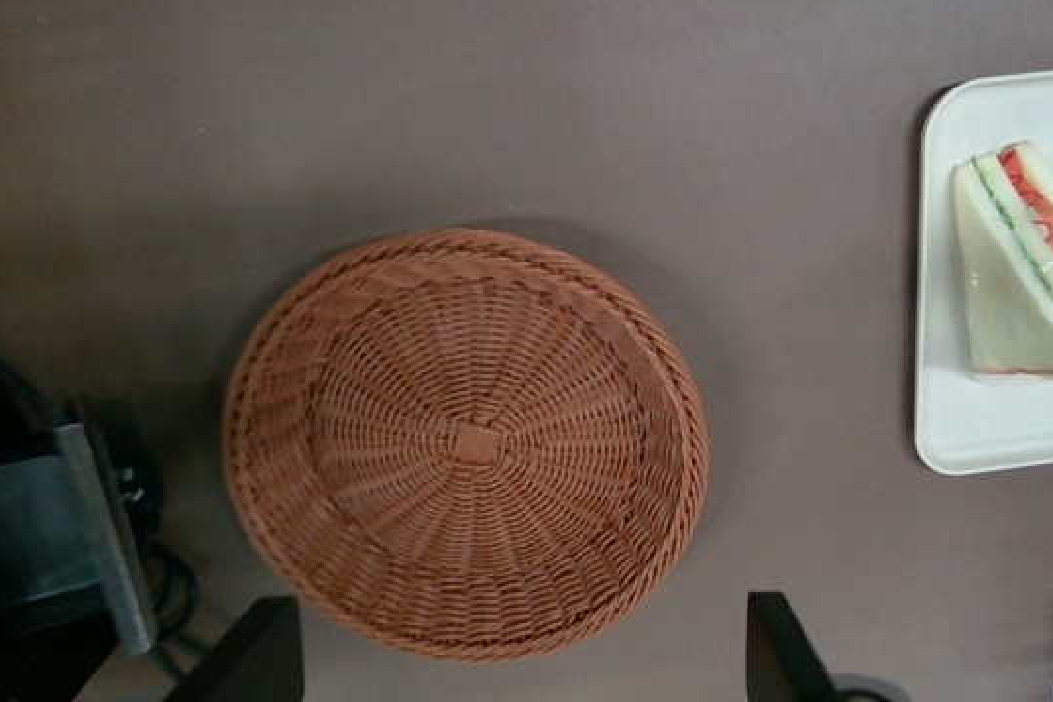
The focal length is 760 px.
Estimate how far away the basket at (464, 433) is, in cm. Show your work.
Real size ≈ 28.6 cm
Edges: (224, 445), (706, 445)
Size in pixels = 706 − 224 = 482 px
Depth = focal length × real size / size in pixels = 760 × 28.6 / 482 = 45.1 cm
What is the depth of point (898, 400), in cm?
52.7
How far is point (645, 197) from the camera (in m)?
0.47
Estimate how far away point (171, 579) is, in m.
0.53
